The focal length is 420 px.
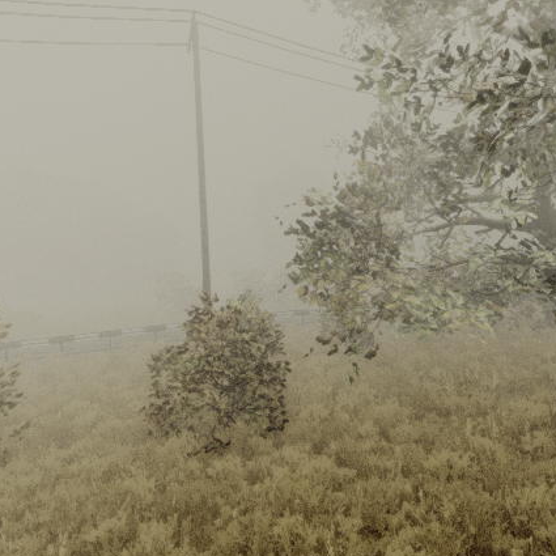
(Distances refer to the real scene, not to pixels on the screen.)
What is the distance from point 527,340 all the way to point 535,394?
235 inches

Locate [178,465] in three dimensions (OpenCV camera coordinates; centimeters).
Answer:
(-163, 305, 720)

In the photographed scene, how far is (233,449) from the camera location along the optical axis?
26.2 feet

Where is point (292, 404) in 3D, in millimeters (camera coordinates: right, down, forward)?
(341, 2850, 9770)

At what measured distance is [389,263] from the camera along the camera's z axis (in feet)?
27.4

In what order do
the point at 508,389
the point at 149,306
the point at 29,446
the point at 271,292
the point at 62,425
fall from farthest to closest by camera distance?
the point at 149,306 > the point at 271,292 > the point at 508,389 > the point at 29,446 > the point at 62,425

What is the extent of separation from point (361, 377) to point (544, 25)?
8423 mm

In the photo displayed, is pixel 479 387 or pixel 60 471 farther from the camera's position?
pixel 479 387

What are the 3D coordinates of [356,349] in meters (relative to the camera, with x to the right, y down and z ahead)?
(1.43, 1.27, 7.64)

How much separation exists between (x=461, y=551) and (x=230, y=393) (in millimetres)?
4994

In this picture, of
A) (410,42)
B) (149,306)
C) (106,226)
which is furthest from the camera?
(106,226)

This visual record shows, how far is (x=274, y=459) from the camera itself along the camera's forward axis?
738 cm

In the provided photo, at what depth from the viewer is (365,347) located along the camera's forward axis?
16479mm

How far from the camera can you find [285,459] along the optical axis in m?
7.09

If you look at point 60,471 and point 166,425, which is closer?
point 60,471

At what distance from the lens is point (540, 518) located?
566 cm

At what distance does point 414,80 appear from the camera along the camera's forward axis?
16.1ft

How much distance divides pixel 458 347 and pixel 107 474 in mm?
11600

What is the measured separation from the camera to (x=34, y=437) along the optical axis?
9.44 m

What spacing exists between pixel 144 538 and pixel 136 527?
703 millimetres

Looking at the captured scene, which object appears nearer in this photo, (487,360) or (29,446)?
(29,446)
